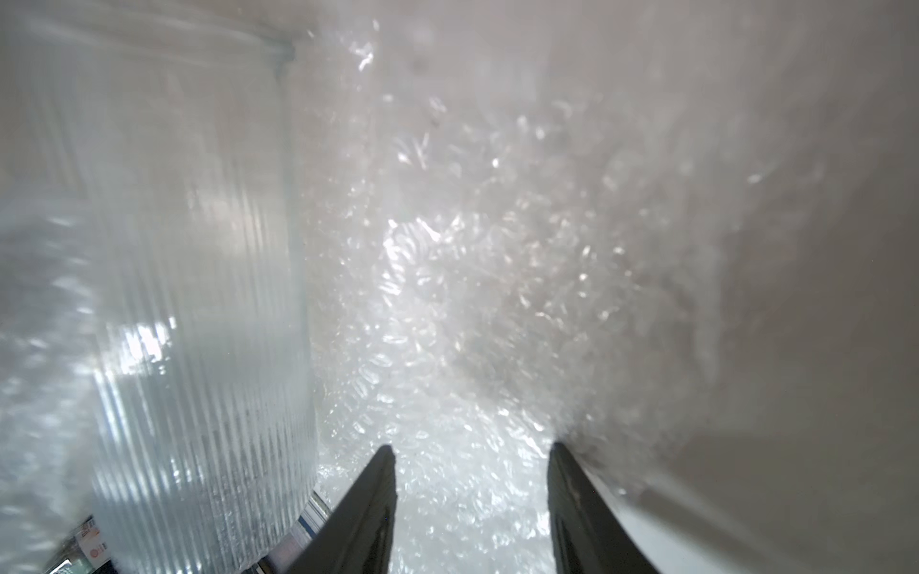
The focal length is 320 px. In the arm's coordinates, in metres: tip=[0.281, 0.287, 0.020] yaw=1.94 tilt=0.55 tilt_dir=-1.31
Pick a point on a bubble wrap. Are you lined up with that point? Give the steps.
Bubble wrap: pixel (473, 298)
Going straight down, the gripper lands at: (485, 432)
Gap right in the image: about -0.004 m
Gap up in the image: about 0.045 m
Image right, in the arm's axes = (cos(yaw), sin(yaw)) = (cos(1.94), sin(1.94)) = (-0.361, 0.933)
Image up, in the arm's axes = (-sin(yaw), cos(yaw)) = (-0.933, -0.361)
Move = gap right * image right + gap up * image up = -0.004 * (-0.361, 0.933) + 0.045 * (-0.933, -0.361) = (-0.041, -0.020) m
New position = tip + move = (0.281, 0.287) + (-0.041, -0.020) = (0.240, 0.267) m
Distance to move = sqrt((-0.041)^2 + (-0.020)^2) = 0.046 m
Lined up (within 0.02 m)? 0.046 >= 0.02, so no
